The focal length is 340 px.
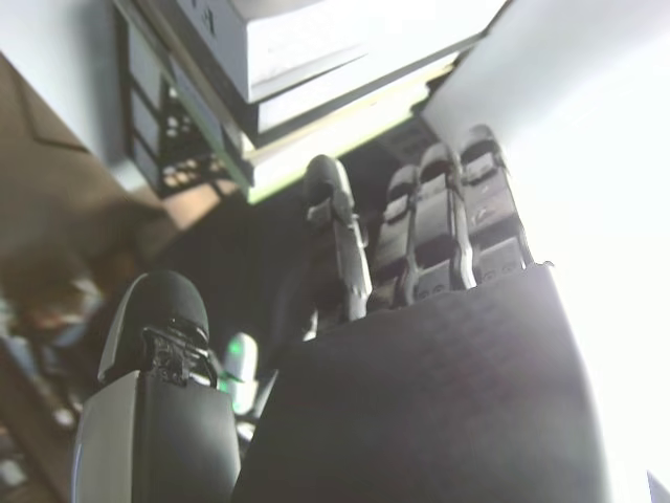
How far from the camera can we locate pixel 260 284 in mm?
965

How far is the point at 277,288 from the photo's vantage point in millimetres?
964

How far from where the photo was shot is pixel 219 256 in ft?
3.189

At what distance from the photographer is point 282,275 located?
96.2cm

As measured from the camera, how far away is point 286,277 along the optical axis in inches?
37.87

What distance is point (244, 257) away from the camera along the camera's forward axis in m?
0.967

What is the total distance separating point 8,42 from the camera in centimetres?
28.5
